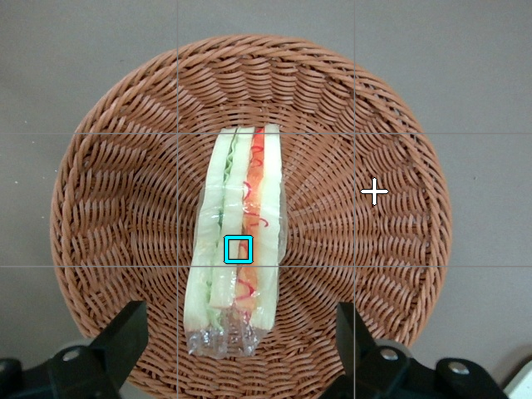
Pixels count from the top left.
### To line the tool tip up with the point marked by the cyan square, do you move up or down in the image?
up

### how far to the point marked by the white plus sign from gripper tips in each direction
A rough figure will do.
right: 4 inches; up: 2 inches; forward: 5 inches

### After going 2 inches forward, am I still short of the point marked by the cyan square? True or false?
false

